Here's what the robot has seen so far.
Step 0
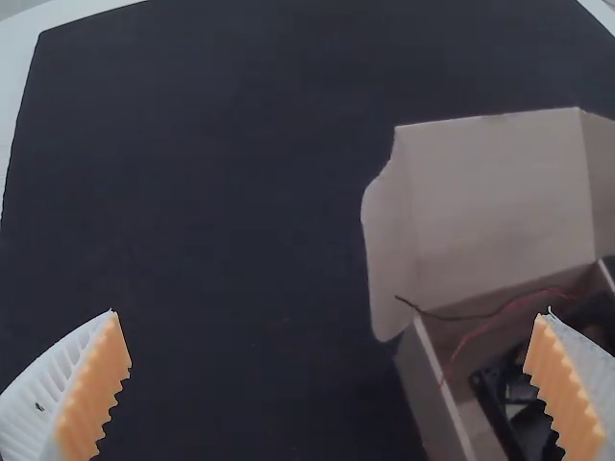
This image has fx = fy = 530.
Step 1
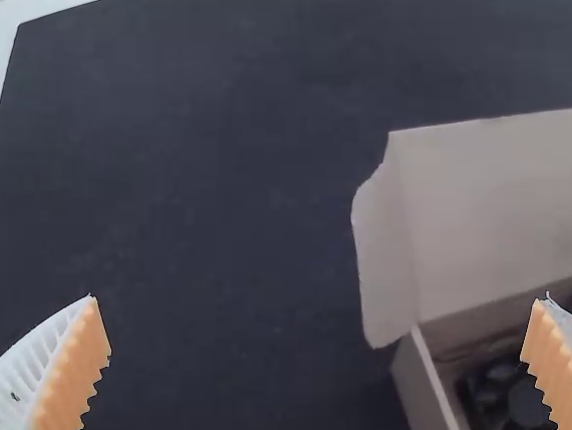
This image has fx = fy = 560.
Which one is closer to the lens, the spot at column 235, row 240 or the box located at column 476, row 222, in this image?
the box located at column 476, row 222
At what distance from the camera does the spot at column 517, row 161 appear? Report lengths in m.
~0.356 m
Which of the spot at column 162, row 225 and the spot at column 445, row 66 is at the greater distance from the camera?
the spot at column 445, row 66
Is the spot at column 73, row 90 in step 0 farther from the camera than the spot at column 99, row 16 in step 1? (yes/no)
no
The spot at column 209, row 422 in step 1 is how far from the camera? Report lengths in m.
~0.402 m
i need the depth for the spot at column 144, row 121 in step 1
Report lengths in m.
~0.614 m
